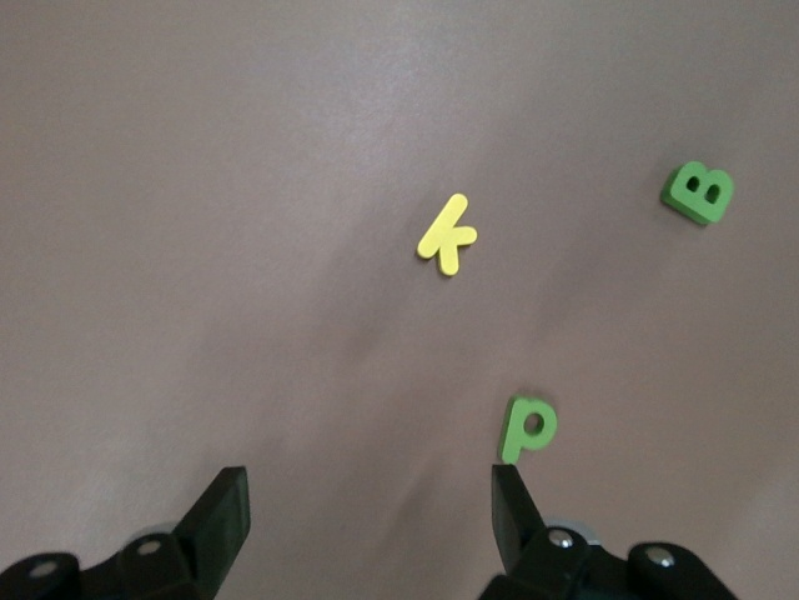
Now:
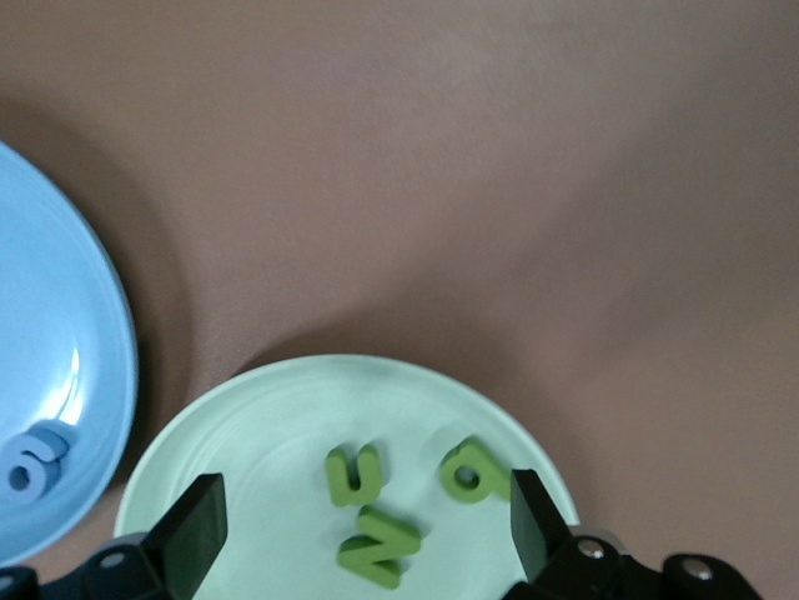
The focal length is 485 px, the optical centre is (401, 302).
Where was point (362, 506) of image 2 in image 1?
out of view
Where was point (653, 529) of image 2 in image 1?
out of view
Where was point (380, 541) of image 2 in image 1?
out of view
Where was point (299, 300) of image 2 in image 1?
out of view
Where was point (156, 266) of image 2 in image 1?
out of view
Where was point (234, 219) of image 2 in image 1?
out of view
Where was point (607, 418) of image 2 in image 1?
out of view
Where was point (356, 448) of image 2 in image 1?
out of view
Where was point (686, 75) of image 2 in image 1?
[357, 517]
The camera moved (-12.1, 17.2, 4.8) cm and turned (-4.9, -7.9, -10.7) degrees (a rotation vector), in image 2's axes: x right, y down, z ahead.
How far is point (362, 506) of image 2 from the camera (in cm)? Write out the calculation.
Same point in image 1: out of view, so can't triangulate
Depth by eye ≈ 22.0 cm
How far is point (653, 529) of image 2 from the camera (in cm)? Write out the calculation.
Same point in image 1: out of view, so can't triangulate
Depth by eye ≈ 22.4 cm
